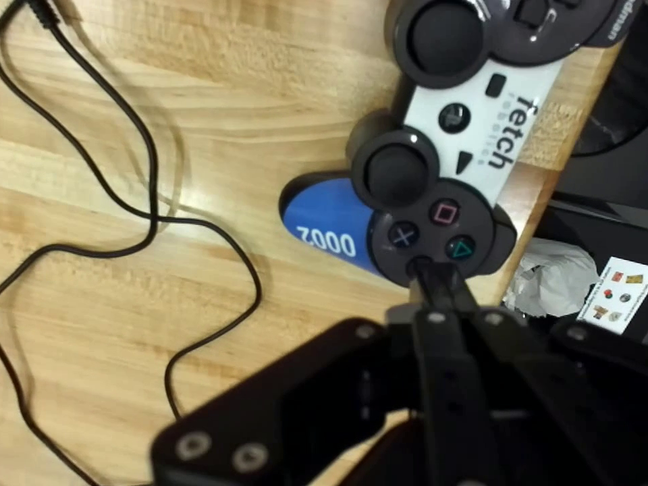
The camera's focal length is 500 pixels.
farther of the point at (x=605, y=117) and the point at (x=482, y=142):
The point at (x=605, y=117).
line length the point at (x=97, y=449) to the bin located at (x=622, y=176):
68 cm.
more remote of the point at (x=72, y=258) and the bin located at (x=622, y=176):
The bin located at (x=622, y=176).
the point at (x=173, y=244) range from camera:
26 cm.
more distant: the point at (x=441, y=34) or the point at (x=97, y=449):
The point at (x=97, y=449).
Euclidean the point at (x=72, y=258)–the point at (x=482, y=142):
22 cm.
the point at (x=22, y=52) depth from viewpoint:
22 cm.
measured distance the point at (x=441, y=34) to the point at (x=605, y=117):
63 cm.
